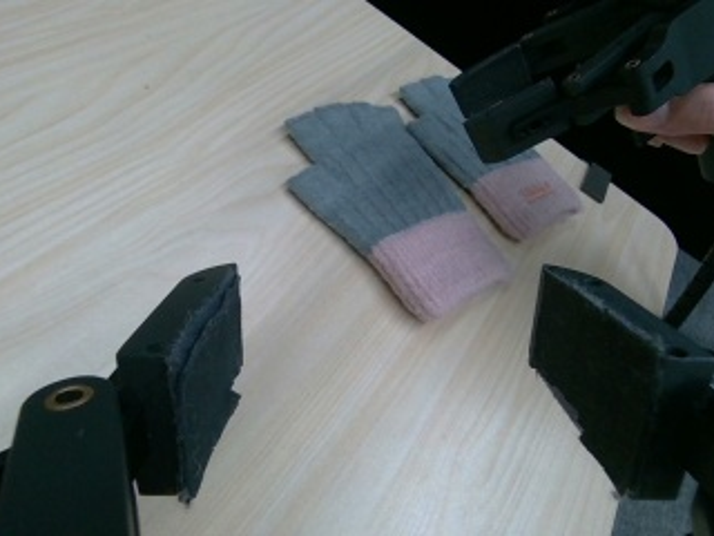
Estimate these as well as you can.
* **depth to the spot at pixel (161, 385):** 6.8cm.
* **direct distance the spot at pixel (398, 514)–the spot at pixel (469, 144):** 25.3cm.
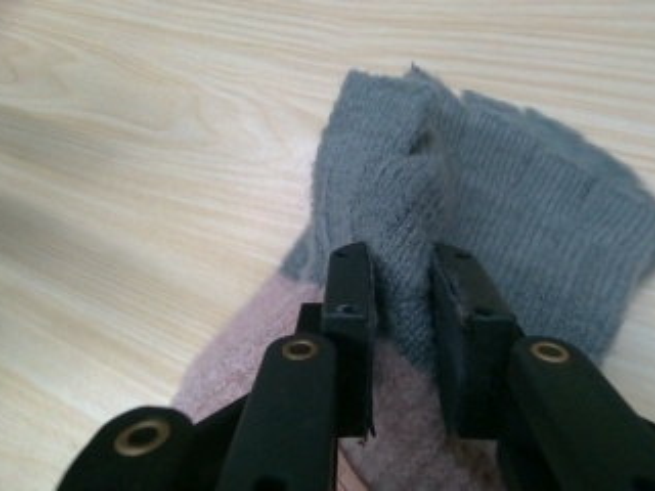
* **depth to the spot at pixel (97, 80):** 24.8cm.
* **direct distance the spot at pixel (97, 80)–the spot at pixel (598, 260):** 25.6cm.
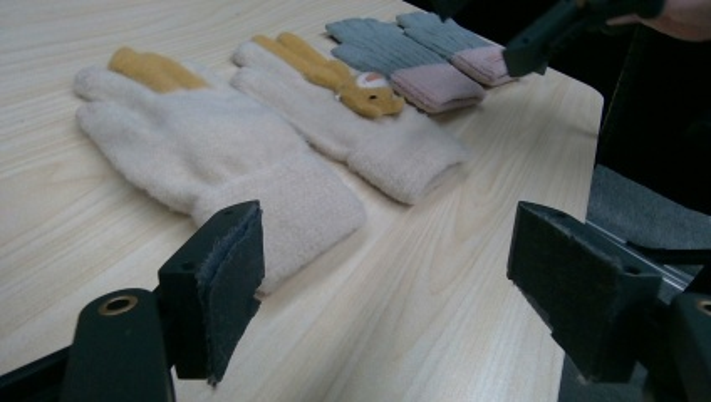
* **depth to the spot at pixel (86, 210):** 16.9cm.
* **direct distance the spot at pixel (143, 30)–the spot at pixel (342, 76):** 16.5cm.
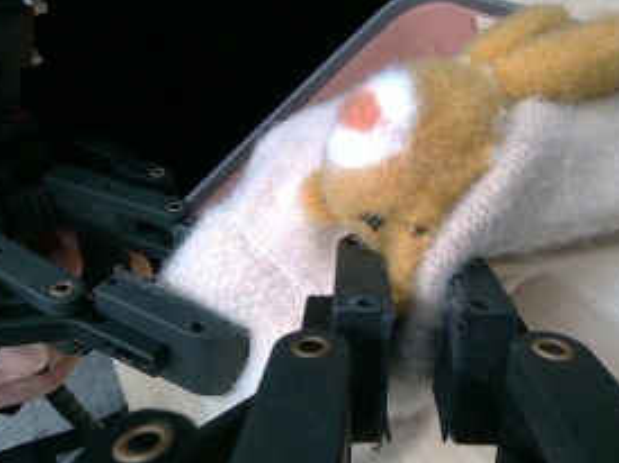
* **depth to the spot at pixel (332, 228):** 10.3cm.
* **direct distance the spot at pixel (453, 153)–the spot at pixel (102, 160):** 13.4cm.
